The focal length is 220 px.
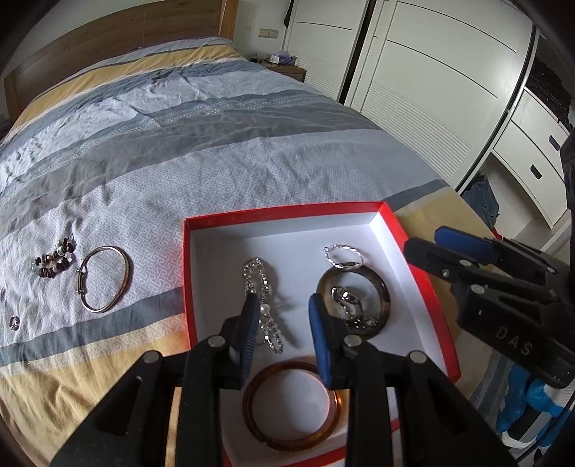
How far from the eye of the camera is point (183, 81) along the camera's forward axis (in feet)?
1.758

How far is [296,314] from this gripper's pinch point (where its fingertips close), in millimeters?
56

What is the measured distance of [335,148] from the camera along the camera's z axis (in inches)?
13.15

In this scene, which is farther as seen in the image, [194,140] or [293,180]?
[194,140]

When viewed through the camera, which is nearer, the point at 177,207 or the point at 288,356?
the point at 288,356

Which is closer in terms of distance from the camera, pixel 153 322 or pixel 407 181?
pixel 153 322

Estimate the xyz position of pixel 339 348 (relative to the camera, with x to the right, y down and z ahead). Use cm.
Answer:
(2.0, 4.0, 7.5)

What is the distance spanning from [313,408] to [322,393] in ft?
0.048

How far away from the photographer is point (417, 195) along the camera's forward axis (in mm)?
308

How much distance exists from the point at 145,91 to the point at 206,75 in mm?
260

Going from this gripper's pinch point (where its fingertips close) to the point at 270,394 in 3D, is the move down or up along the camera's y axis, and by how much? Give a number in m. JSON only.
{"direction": "down", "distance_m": 0.080}

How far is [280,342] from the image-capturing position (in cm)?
16.2

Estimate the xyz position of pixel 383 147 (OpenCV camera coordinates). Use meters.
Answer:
(0.201, -0.192, 0.388)

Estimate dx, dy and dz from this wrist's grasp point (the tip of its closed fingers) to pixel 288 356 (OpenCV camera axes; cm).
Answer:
(0.3, 5.5, 2.7)

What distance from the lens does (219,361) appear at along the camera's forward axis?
7.0 centimetres

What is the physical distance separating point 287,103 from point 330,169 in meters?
0.291

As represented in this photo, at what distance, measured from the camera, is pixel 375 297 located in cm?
20.0

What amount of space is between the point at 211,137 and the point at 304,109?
25.8 cm

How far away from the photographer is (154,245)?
7.34 inches

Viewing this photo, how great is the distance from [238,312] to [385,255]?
0.550ft

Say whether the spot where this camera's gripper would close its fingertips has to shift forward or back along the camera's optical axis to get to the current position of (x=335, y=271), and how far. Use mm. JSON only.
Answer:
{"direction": "forward", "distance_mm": 71}

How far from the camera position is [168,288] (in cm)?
16.7

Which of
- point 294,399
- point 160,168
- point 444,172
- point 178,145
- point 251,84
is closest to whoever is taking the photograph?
point 294,399

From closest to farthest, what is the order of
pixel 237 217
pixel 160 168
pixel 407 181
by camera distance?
pixel 237 217, pixel 160 168, pixel 407 181

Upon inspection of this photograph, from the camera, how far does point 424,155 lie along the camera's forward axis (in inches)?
35.66

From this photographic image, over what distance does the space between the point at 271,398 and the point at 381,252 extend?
18.7cm

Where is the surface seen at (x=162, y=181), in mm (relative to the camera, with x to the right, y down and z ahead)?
(-149, -74, 234)
